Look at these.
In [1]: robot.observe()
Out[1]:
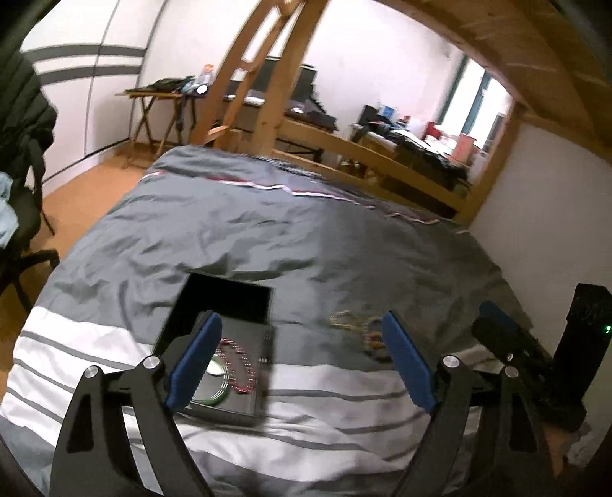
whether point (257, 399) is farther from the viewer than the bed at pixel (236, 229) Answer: no
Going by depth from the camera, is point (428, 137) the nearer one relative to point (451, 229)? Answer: no
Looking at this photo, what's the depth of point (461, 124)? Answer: 136.0 centimeters
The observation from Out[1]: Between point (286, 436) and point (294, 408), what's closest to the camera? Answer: point (286, 436)
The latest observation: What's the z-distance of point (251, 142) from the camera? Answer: 89.0 centimeters
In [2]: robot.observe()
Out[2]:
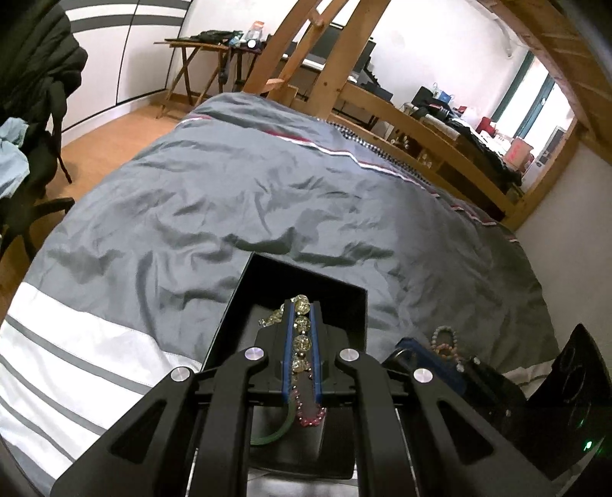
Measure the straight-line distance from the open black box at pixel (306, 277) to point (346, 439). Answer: 15.0 centimeters
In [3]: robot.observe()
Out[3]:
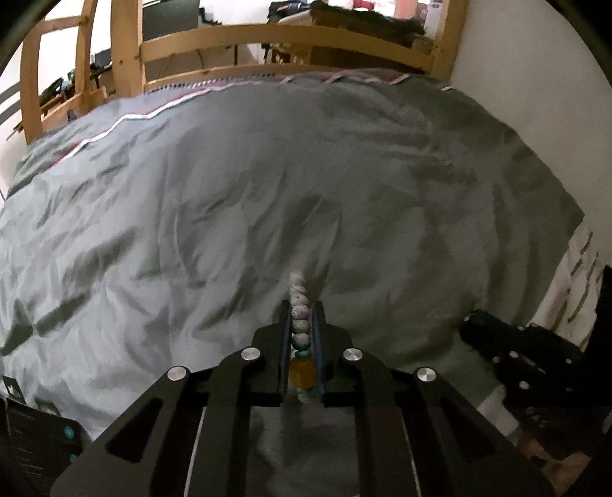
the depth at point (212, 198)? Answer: 18.1 centimeters
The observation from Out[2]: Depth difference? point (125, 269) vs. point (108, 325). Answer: 3.4 centimeters
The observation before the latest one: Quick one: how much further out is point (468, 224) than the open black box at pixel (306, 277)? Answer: 33.6 centimeters
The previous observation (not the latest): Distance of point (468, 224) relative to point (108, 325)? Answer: 77.9 centimeters
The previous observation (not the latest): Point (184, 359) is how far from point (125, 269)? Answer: 10.4 centimeters
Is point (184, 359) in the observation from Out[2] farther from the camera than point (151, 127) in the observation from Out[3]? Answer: no
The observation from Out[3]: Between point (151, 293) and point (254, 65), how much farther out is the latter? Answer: 38.5 centimeters
